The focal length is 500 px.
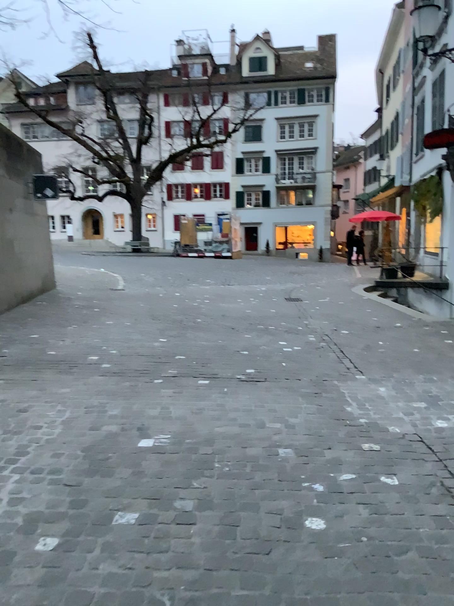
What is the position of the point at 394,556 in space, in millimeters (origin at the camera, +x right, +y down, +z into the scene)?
(711, 1093, 2109)

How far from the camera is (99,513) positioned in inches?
93.4

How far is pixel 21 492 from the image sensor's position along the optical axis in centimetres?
256

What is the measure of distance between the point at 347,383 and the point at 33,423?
270 centimetres

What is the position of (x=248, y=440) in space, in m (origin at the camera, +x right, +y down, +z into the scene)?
(0.15, 0.94, 3.29)

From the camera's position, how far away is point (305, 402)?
4.07 meters

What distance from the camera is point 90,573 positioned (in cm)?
196

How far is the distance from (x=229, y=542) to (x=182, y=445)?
3.46 feet

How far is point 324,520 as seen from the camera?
93.3 inches

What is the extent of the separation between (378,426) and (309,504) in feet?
4.13

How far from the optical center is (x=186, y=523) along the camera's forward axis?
231 cm

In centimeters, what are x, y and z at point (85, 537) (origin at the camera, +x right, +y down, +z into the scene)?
(-62, 105, 219)

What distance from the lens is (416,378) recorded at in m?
4.71

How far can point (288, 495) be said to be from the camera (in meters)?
2.61

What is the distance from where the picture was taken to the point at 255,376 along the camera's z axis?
4.78 metres

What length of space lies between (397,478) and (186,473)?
118 centimetres
